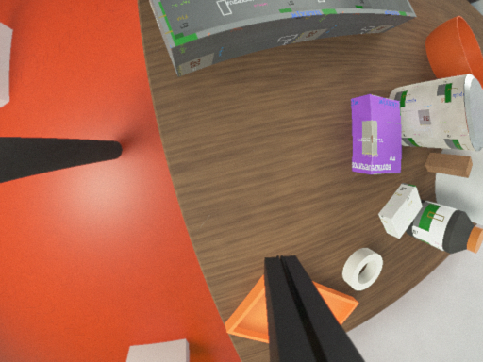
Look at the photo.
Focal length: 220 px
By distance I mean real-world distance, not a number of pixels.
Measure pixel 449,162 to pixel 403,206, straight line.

102 mm.

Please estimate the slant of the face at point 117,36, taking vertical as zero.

90°.

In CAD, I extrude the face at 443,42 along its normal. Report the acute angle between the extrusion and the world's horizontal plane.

9°.

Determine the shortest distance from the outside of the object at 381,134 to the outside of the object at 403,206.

42 mm.

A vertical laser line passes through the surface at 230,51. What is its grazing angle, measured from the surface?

0°.

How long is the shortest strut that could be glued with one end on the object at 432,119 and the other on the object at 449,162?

47 mm.

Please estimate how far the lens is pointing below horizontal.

76°.

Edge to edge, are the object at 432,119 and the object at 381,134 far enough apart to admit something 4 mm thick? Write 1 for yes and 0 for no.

1

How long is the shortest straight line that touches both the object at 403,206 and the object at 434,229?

7 mm.

